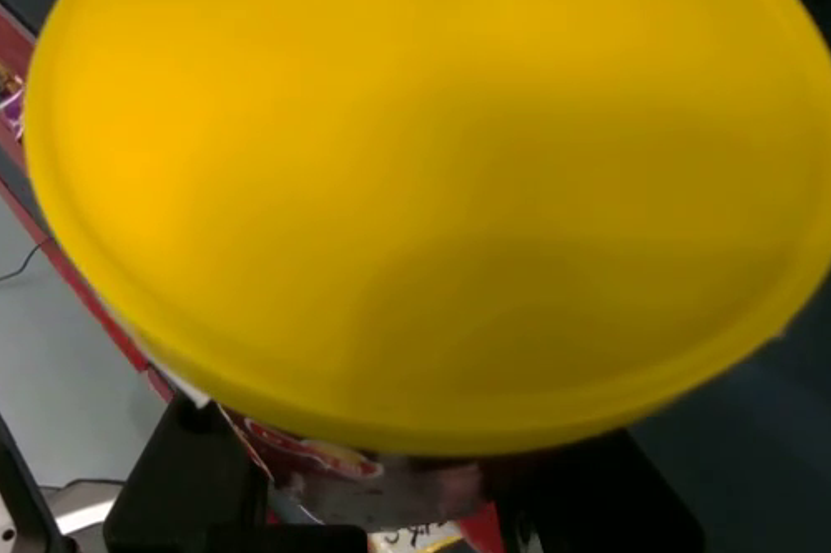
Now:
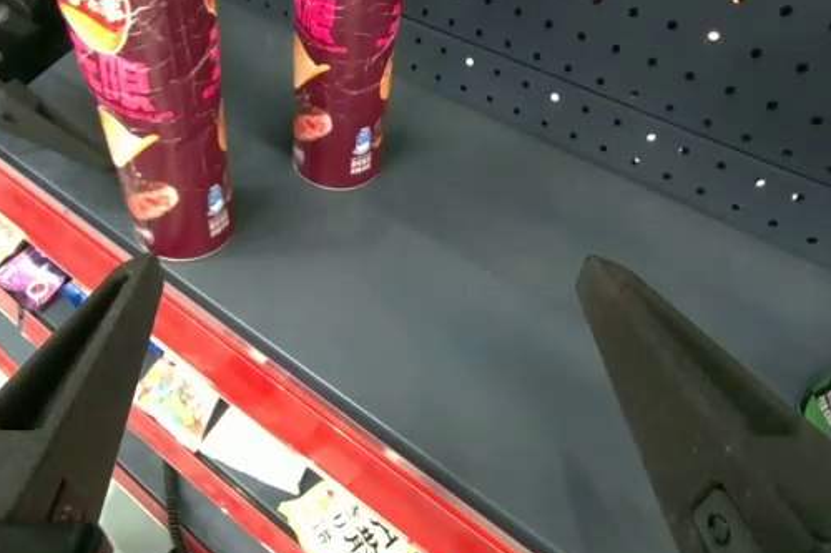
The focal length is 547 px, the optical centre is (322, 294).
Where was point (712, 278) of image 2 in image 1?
out of view
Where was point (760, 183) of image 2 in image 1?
out of view
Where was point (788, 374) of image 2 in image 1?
out of view
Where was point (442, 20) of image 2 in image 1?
out of view
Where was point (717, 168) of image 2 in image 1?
out of view
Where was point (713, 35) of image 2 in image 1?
out of view
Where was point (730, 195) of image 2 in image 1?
out of view
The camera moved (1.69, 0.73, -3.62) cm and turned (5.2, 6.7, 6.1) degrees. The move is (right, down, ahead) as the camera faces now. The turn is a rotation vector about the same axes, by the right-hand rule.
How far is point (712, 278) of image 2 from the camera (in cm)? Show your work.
In image 1: out of view, so can't triangulate
Depth by eye ≈ 36.0 cm
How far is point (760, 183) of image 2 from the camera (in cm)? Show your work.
In image 1: out of view, so can't triangulate
Depth by eye ≈ 36.9 cm
